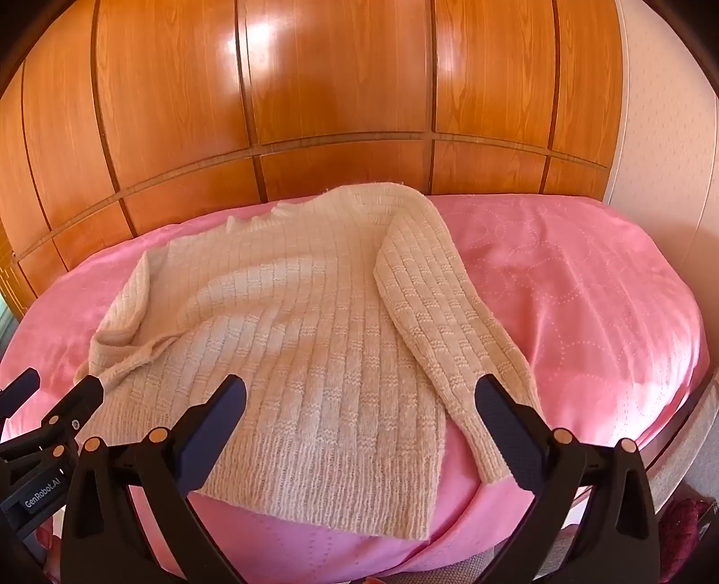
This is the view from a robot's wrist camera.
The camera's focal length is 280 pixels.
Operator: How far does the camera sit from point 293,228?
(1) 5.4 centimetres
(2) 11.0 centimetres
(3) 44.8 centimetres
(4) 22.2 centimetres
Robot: (3)
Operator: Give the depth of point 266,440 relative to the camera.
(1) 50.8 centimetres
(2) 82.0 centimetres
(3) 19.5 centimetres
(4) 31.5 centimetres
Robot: (3)
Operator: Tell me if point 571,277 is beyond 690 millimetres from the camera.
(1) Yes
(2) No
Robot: (2)
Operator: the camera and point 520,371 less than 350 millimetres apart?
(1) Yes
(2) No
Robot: (1)
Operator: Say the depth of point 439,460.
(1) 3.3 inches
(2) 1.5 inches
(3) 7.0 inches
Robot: (3)
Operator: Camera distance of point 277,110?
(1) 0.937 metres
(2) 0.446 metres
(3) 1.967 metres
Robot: (2)
